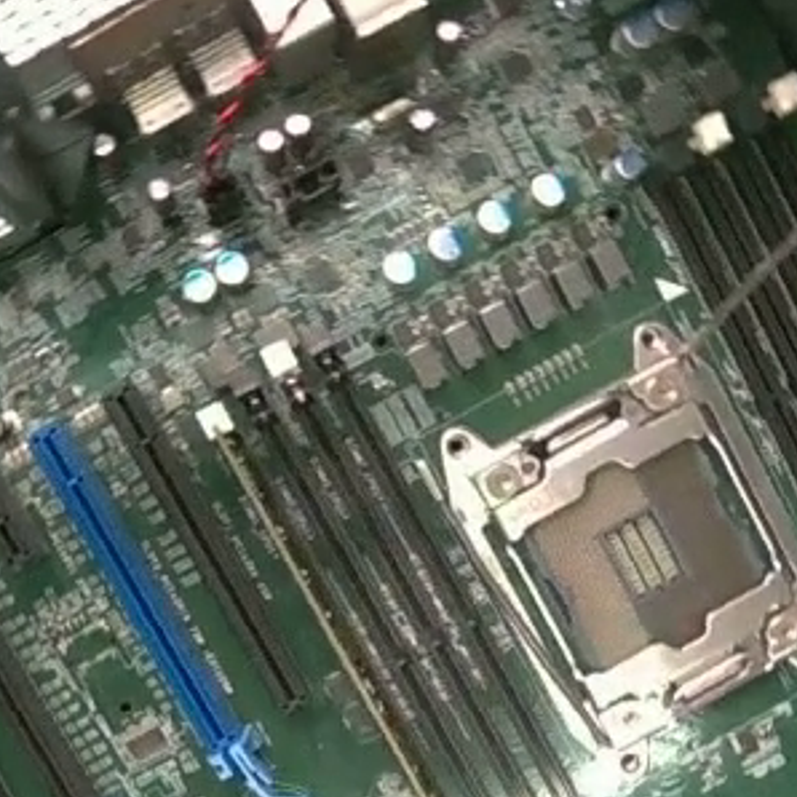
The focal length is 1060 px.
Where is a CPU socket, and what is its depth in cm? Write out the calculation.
Pixel: (629, 525)
Opposite edges: (568, 410), (719, 697)
Apparent span = sqrt((719 - 568)**2 + (697 - 410)**2) = 324 px
Physical span ~ 8.3 cm
Depth = focal length * physical span / apparent span = 1060 * 8.3 / 324 = 27.2 cm
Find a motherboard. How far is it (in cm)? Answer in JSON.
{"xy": [480, 485], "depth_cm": 26.5}
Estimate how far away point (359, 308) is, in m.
0.27
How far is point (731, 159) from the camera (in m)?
0.26
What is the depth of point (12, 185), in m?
0.23
